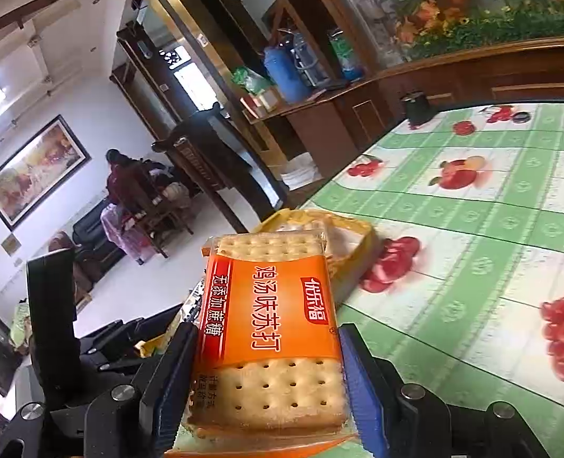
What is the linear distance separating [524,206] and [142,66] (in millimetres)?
4052

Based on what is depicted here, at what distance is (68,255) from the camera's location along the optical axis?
14.5cm

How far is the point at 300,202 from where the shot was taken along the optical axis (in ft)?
4.337

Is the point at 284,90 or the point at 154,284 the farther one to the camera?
the point at 154,284

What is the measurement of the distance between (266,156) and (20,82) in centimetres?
343.6

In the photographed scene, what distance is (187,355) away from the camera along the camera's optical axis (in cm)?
9.3

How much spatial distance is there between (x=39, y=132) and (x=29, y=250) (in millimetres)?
1894

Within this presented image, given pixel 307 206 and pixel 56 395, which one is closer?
pixel 56 395

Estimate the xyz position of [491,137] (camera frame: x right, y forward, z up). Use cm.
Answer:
(33.0, 41.9, 14.7)

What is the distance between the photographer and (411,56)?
1.191m

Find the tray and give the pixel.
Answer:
[356,246]

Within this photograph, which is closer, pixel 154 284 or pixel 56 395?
pixel 56 395

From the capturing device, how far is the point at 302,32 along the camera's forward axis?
145.2cm

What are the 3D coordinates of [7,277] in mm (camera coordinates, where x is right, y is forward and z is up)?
(-4330, 3745, -708)

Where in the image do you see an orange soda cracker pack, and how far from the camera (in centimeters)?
[266,331], 11.0 centimeters

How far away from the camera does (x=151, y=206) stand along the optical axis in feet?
10.325

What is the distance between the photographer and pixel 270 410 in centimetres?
8.7

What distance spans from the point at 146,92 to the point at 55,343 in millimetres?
5116

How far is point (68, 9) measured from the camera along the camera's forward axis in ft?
7.242
